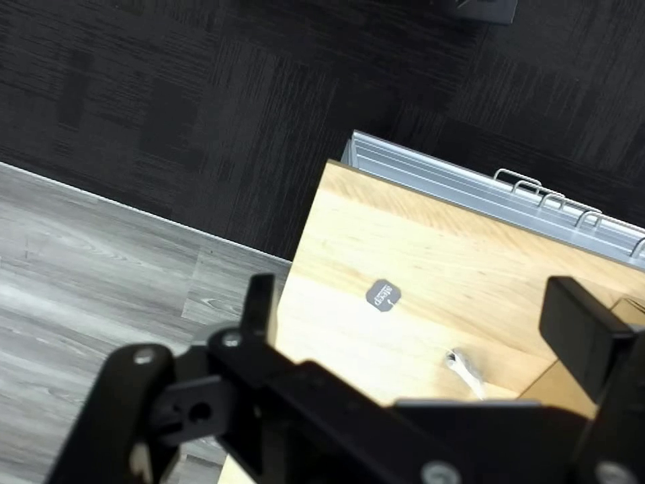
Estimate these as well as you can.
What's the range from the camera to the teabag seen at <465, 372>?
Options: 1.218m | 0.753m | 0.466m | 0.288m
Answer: 0.466m
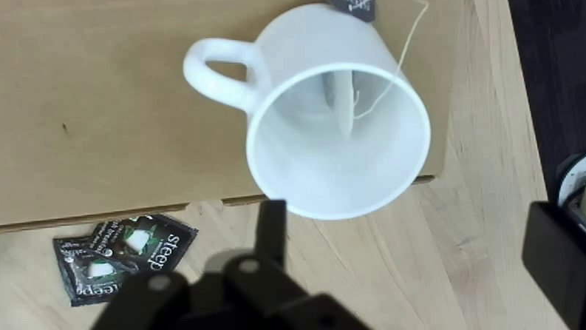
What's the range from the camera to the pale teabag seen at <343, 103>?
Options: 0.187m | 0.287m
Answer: 0.287m
